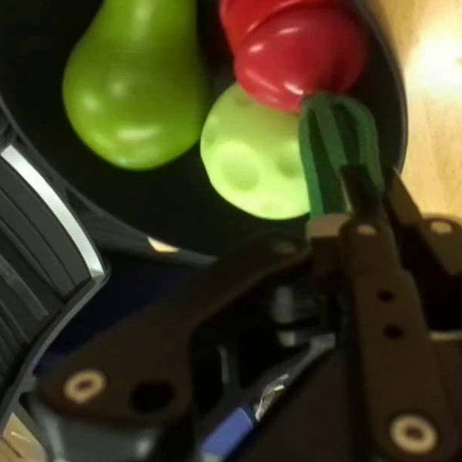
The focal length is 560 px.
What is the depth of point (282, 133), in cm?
21.4
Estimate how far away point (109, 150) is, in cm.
23.4
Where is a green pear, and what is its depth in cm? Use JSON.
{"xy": [136, 82], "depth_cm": 21.9}
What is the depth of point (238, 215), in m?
0.278
